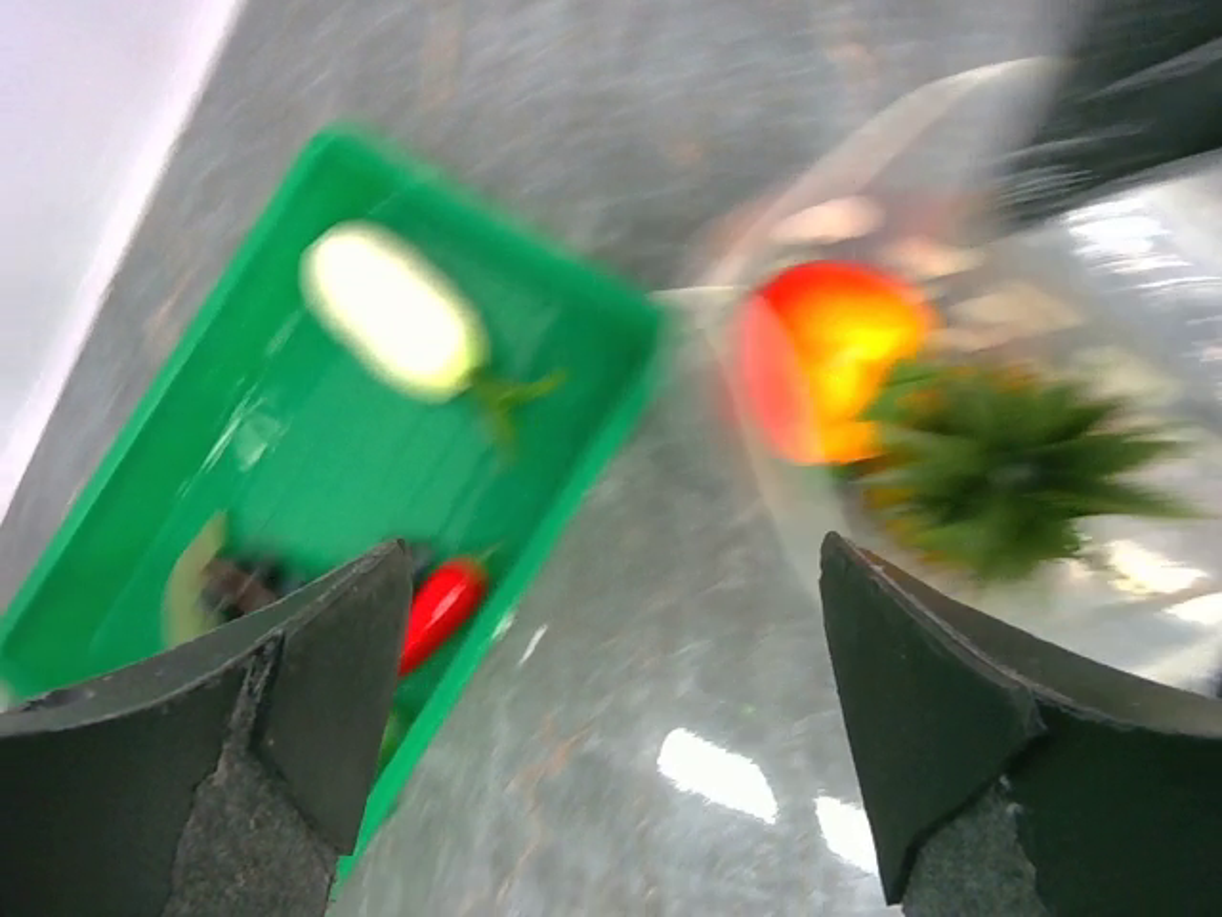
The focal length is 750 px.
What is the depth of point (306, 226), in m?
0.437
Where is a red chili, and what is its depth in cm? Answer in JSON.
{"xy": [447, 600], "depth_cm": 41.2}
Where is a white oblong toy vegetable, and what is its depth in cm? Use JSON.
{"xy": [371, 287], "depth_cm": 41.8}
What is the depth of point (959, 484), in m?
0.271
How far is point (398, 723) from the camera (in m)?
0.421
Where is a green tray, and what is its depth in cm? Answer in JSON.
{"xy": [260, 425], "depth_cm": 47.1}
